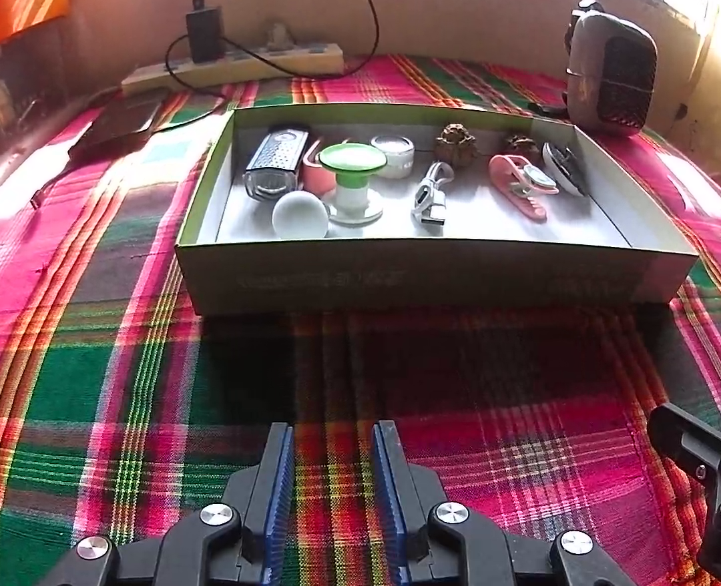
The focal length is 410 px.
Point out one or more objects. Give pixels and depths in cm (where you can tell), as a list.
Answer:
- white USB cable [432,201]
- plaid cloth [64,378]: 13.3 cm
- white ball [300,213]: 17.5 cm
- power strip [237,65]: 39.0 cm
- small brown heater [611,71]: 30.5 cm

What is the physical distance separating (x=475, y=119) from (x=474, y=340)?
0.168 m

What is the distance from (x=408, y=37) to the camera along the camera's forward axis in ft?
1.650

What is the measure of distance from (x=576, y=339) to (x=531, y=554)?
0.389 feet

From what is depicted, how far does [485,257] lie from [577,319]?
0.203ft

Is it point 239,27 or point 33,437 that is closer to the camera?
point 33,437

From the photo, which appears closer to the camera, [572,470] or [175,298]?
[572,470]

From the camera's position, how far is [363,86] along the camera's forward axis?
381 millimetres

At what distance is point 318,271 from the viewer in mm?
145

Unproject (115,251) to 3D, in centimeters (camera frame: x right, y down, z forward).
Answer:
(-12.8, -2.4, 18.8)

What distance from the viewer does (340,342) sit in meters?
0.153

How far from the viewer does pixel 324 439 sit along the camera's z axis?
12.6cm

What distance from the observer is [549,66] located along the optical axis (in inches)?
20.92

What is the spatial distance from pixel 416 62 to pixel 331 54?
0.147 metres

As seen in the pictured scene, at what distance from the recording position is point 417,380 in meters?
0.143

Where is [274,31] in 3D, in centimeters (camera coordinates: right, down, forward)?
(-9.6, -31.6, 41.3)

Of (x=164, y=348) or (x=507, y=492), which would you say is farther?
(x=164, y=348)

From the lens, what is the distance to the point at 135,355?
0.144m
